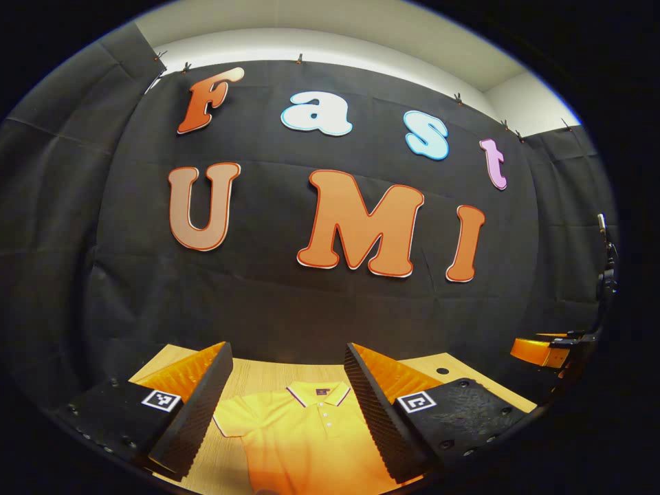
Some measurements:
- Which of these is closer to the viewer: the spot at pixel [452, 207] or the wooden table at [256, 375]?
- That would be the wooden table at [256, 375].
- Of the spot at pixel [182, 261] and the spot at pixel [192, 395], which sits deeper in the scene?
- The spot at pixel [182, 261], by depth.
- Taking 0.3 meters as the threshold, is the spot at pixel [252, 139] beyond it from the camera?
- Yes
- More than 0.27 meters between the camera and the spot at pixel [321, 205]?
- Yes
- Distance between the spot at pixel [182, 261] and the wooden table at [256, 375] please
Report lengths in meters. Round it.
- The distance is about 0.48 meters.
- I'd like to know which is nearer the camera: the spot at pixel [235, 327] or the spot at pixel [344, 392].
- It looks like the spot at pixel [344, 392] is nearer.
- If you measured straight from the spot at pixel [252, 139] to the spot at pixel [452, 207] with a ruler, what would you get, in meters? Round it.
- The distance is about 0.75 meters.
